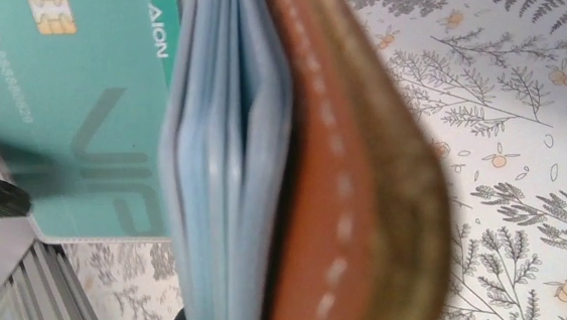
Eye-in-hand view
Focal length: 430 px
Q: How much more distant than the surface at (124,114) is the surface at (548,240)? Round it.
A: About 20 cm
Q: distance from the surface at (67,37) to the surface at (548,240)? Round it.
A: About 32 cm
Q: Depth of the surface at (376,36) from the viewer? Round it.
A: About 46 cm
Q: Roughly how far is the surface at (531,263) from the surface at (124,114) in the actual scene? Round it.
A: About 30 cm
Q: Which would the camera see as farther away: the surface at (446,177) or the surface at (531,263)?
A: The surface at (446,177)
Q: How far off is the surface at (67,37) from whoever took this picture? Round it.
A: About 10 cm
